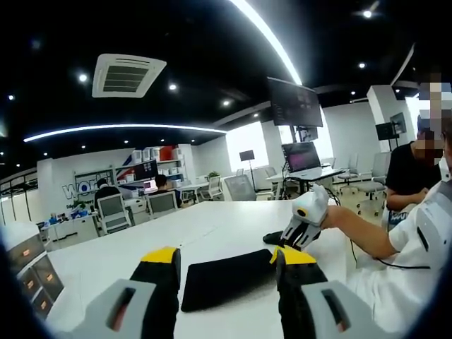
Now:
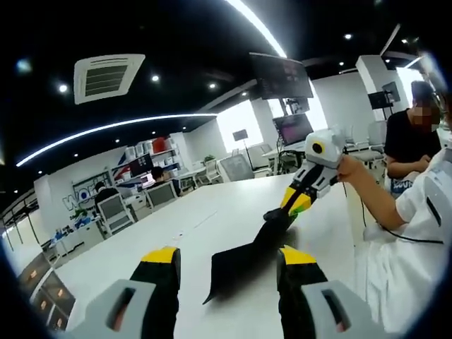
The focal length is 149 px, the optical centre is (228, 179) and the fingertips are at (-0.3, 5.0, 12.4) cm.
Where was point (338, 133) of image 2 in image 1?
[343, 163]
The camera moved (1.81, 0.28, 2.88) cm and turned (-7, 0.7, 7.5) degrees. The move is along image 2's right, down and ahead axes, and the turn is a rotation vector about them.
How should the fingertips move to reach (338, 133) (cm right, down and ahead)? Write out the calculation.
Match in image 1: (343, 163)
Lens distortion: too large to triangulate
Estimated depth ≈ 21.4 cm
Right of the camera ≈ 20.6 cm
Down from the camera ≈ -8.5 cm
Offset = (right, down, depth) - fingertips = (20.6, -8.5, 21.4) - (-0.3, 5.0, 12.4) = (20.9, -13.5, 9.0) cm
If I closed now, would that point be between the fingertips? no
